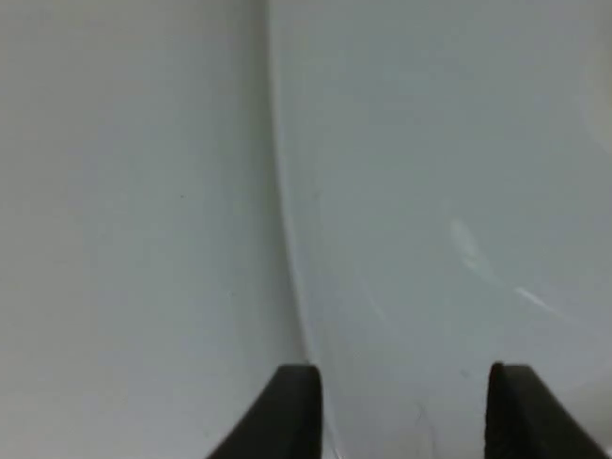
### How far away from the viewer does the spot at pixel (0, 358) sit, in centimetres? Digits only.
22.2

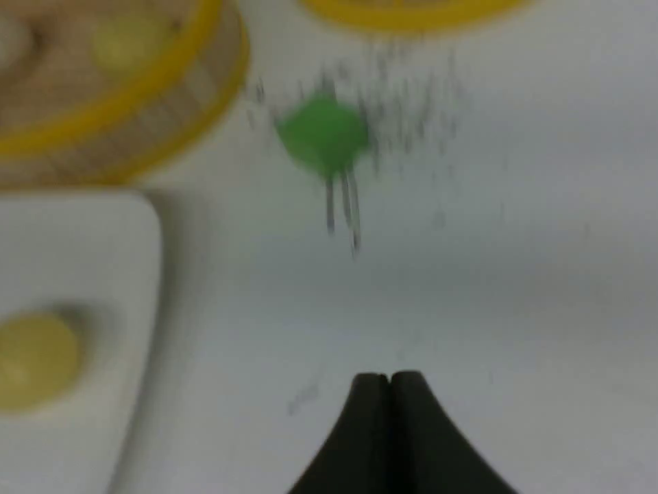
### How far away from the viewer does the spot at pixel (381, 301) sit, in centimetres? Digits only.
34.9

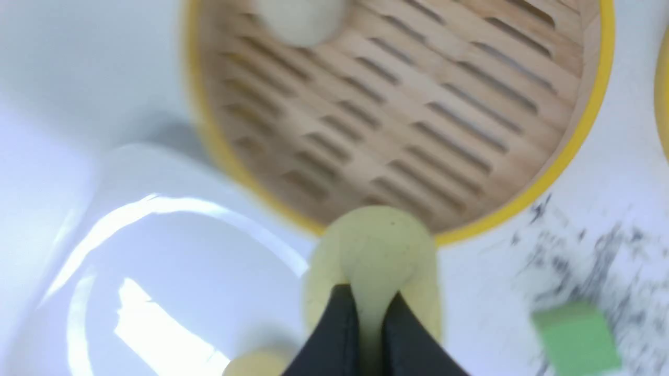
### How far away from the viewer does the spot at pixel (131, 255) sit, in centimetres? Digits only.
34.1

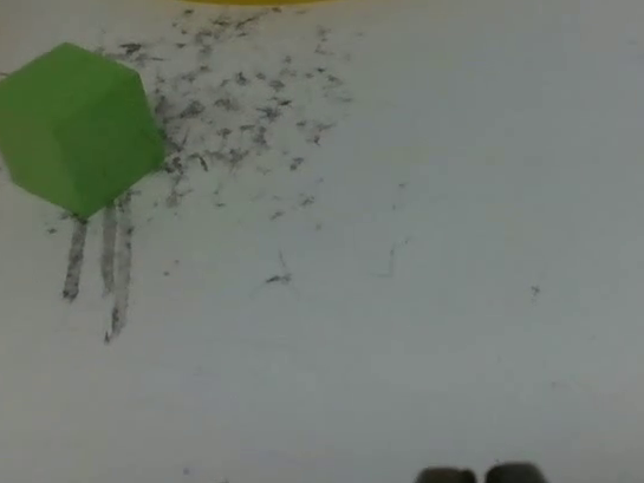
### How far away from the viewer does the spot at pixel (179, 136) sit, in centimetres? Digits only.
36.7

